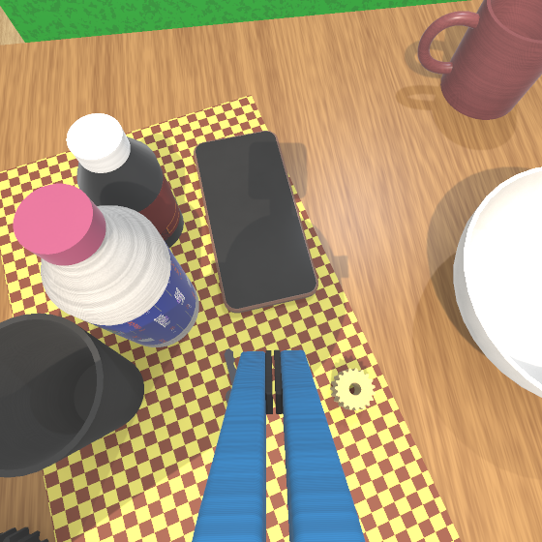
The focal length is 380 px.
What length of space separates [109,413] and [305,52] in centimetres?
36.1

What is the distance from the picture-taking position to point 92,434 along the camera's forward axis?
18.6 cm

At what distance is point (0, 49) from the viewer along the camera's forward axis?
0.375m

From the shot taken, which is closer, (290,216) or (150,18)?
(290,216)

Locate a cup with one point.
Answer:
(58, 391)

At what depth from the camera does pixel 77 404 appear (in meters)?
0.268

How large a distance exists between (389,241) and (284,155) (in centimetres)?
11.9

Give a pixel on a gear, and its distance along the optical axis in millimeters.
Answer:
[359, 389], 263 millimeters

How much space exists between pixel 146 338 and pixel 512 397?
26.2cm

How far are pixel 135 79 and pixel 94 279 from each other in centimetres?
27.8

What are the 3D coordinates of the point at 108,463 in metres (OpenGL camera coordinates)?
(-0.110, -0.130, -0.260)

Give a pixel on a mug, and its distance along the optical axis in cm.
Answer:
(489, 56), 30.4 cm

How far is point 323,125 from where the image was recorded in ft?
1.156

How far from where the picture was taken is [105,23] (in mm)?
537

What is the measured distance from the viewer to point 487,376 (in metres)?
0.284

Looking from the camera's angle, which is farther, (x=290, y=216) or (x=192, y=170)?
(x=192, y=170)

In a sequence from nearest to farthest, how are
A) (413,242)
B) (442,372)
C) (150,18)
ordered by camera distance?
(442,372) → (413,242) → (150,18)

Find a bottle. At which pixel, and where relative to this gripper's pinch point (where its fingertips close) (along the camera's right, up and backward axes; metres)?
[106, 266], offset (-0.072, 0.026, -0.062)

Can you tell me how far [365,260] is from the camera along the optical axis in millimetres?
311

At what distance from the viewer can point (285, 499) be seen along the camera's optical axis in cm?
25.5

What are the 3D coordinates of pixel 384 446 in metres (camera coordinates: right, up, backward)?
(0.079, -0.122, -0.266)

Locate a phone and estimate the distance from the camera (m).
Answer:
(254, 223), 0.308 m
